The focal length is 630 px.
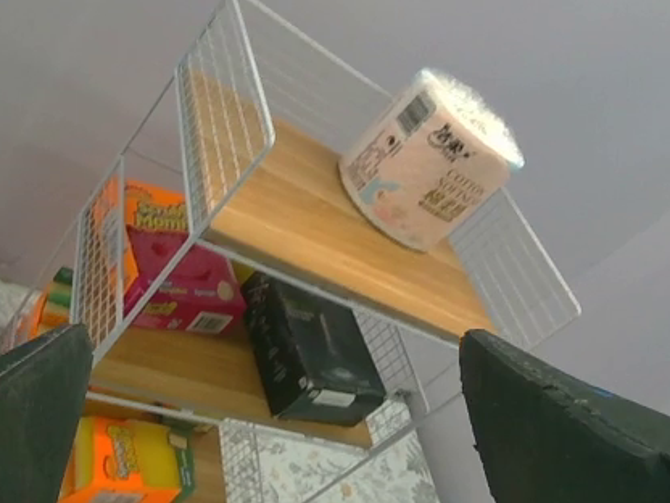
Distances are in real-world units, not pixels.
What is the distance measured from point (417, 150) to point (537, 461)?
39.7 cm

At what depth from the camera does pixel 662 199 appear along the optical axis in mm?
957

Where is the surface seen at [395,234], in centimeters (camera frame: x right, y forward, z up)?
(4.8, 51.9, 1.3)

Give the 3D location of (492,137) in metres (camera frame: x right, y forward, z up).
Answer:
(0.121, 0.505, 0.088)

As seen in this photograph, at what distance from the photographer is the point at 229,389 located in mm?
525

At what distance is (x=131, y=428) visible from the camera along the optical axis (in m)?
0.63

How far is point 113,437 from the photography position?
0.61 meters

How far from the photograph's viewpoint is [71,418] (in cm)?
13.3

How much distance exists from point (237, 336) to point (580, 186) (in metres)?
0.56

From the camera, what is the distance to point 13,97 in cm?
59.5

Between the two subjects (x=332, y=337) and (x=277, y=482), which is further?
(x=277, y=482)

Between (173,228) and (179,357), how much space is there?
113mm

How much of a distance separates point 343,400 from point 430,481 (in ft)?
1.96

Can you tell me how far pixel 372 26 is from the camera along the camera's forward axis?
642 millimetres

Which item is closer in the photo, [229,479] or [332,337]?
[332,337]

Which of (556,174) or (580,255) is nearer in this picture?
(556,174)

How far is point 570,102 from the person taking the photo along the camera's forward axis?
78.2 cm
